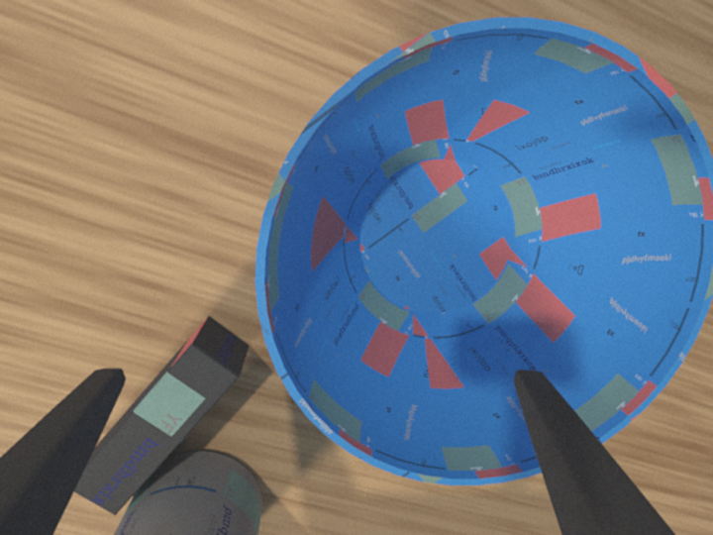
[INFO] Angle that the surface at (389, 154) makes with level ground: 54°
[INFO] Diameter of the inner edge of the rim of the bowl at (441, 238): 169 mm
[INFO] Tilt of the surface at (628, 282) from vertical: 24°
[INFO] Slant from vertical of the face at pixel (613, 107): 18°
